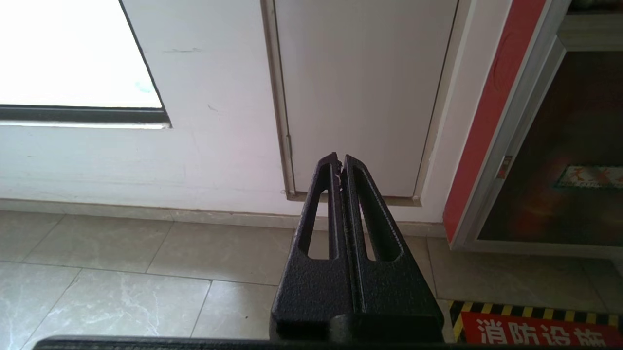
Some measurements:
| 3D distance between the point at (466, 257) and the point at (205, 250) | 1.12 m |
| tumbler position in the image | no tumbler in view |
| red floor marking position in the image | (535, 332) |
